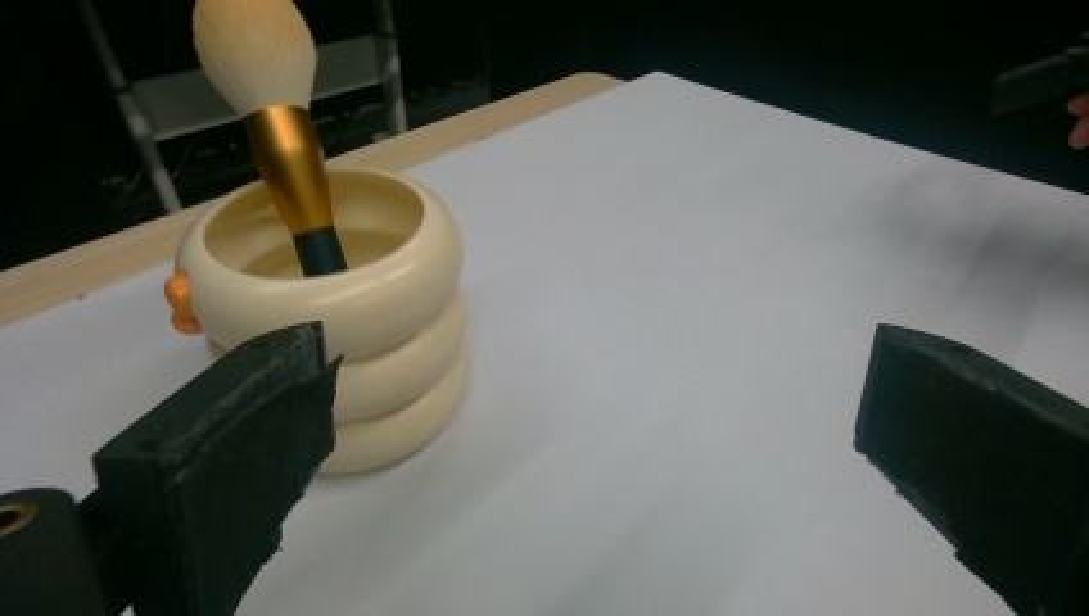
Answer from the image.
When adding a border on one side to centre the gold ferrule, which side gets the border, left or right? Left
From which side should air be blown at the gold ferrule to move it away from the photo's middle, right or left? Right
